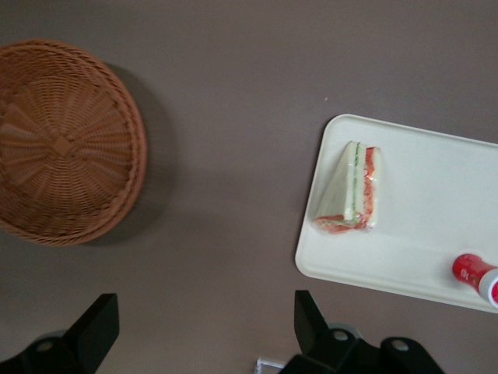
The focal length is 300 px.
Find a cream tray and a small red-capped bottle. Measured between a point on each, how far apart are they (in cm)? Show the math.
Cream tray: pixel (436, 203), depth ≈ 47.9 cm
Small red-capped bottle: pixel (474, 277), depth ≈ 45.4 cm
Difference in the image plane ≈ 11.8 cm
Depth difference = 47.9 − 45.4 = 2.5 cm
Total distance = √(difference in the image plane² + depth difference²) = √(11.8² + 2.5²) = 12.1 cm
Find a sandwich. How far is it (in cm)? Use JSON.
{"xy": [352, 192], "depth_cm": 40.2}
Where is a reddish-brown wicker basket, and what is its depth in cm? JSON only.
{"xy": [62, 140], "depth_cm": 47.0}
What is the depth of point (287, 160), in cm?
48.0
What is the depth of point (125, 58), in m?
0.463
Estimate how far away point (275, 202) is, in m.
0.491
